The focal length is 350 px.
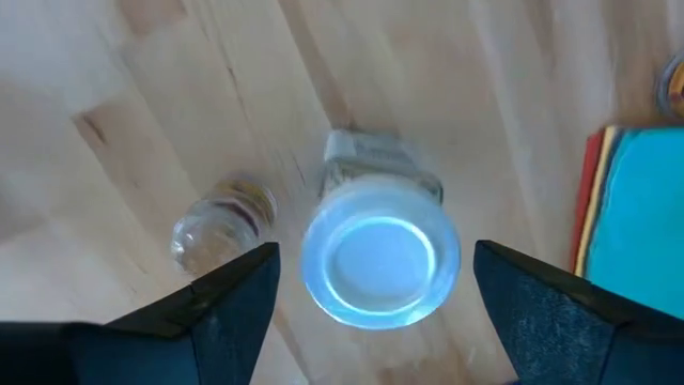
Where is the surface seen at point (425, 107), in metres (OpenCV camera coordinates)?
(0.044, -0.048, 0.188)

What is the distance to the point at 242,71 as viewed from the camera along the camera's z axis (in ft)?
0.593

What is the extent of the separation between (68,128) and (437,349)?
266 mm

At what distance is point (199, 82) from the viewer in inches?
7.18

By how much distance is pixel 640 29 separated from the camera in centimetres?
17.6

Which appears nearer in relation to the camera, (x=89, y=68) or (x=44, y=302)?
(x=89, y=68)

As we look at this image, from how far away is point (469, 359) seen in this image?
24.5cm

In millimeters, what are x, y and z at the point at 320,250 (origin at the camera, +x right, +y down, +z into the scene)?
(-7, 15, 95)

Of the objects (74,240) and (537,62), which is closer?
(537,62)

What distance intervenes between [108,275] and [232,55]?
16.0 centimetres

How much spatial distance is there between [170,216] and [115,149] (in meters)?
0.048

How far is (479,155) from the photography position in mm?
197

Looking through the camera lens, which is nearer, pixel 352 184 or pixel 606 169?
pixel 352 184

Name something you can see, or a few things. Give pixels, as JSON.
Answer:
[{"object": "small clear-topped jar", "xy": [219, 218]}, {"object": "white-capped clear spice jar", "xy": [381, 262]}]

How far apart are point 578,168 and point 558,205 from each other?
24 mm

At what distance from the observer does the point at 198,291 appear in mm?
71

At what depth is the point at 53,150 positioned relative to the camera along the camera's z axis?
0.193 meters

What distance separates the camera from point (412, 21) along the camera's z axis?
0.174m
